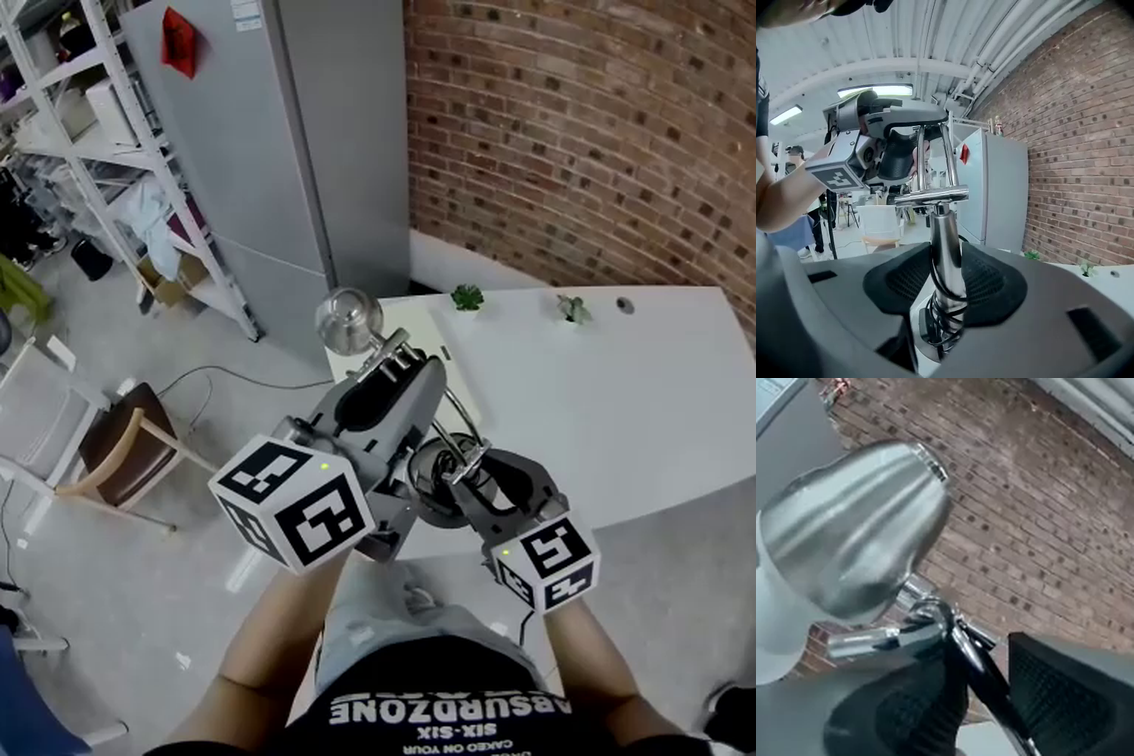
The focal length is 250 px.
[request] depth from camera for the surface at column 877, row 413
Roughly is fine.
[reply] 1.09 m
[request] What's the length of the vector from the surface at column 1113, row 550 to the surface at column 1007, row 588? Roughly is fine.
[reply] 0.72 m
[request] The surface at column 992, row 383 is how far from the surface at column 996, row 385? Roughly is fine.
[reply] 0.02 m
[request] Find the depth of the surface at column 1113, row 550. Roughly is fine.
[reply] 1.28 m
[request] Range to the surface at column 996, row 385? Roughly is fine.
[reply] 1.18 m
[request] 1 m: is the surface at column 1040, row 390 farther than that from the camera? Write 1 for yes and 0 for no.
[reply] 1
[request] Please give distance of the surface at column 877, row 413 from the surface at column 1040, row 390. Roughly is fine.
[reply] 1.01 m
